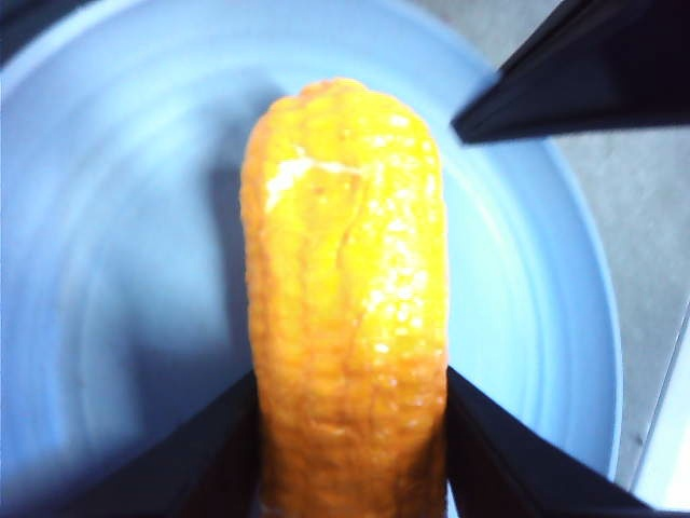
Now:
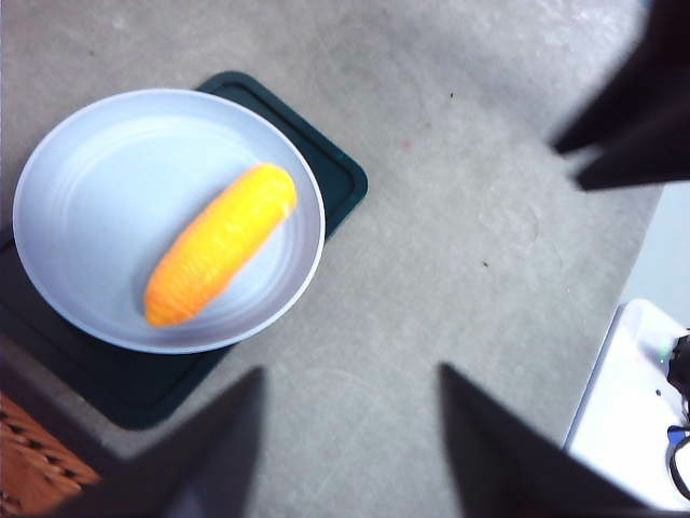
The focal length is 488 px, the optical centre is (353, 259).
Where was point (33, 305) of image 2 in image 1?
out of view
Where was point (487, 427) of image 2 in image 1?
on the gripper
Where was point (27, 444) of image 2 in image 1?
out of view
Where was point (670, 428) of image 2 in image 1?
out of view
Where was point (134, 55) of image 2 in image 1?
out of view
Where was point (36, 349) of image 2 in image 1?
out of view
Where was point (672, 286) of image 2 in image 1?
out of view
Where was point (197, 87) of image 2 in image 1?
out of view
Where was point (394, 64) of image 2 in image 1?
out of view
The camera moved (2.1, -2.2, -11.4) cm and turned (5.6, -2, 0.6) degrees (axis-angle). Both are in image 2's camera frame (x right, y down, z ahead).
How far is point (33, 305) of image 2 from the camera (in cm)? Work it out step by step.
Same point in image 1: out of view, so can't triangulate
Estimated depth ≈ 31.5 cm
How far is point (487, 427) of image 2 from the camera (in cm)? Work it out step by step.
Same point in image 1: it moves with the camera, so can't triangulate
Estimated depth ≈ 8.8 cm
